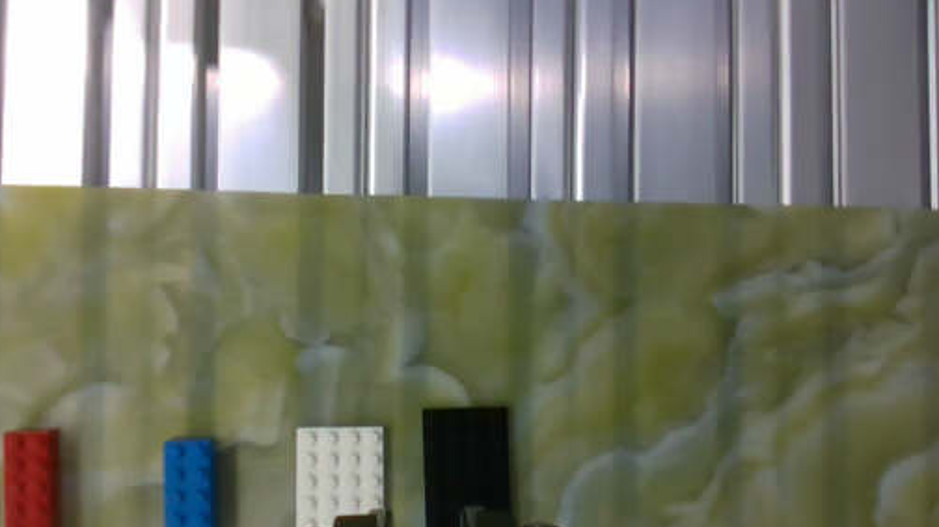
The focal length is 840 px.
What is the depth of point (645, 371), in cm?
32.0
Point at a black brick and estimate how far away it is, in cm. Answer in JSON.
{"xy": [464, 466], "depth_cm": 31.5}
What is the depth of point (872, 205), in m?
0.327
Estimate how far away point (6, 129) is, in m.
0.318
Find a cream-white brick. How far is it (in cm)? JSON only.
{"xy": [341, 477], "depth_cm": 31.2}
